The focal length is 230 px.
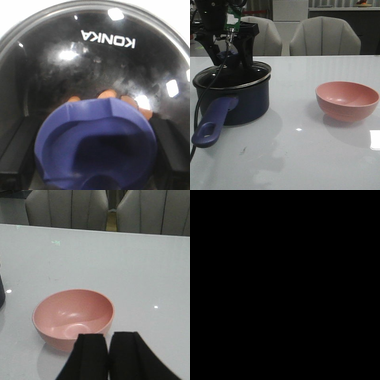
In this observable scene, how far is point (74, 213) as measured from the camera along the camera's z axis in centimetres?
138.7

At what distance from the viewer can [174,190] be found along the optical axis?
1.181 meters

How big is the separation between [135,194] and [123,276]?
0.749 metres

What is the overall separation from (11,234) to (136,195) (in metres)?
0.666

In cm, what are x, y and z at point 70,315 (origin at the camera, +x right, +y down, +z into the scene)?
(-4.6, 5.8, 44.2)

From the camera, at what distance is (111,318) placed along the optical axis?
364 millimetres

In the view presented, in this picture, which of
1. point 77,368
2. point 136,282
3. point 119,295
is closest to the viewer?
point 77,368

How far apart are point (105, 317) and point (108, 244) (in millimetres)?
421

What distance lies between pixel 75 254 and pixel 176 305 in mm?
360

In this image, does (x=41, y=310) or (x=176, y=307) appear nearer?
(x=41, y=310)

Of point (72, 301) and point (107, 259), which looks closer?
point (72, 301)

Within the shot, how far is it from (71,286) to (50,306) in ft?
0.479

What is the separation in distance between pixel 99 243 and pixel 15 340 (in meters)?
0.480

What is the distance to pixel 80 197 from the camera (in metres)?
1.340

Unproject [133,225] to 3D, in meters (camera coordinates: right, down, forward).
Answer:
(0.206, -0.311, 1.232)

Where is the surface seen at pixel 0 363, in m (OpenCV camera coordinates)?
(-0.147, 0.123, 0.373)

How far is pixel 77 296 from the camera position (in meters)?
0.442

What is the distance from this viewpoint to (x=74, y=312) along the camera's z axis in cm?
44.5

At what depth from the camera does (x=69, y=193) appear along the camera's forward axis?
1363 millimetres

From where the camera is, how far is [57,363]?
369 mm

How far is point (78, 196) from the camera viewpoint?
1.342 metres

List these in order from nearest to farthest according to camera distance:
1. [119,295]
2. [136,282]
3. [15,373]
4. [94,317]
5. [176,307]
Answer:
[15,373], [94,317], [176,307], [119,295], [136,282]

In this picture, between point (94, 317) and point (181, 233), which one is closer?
point (94, 317)
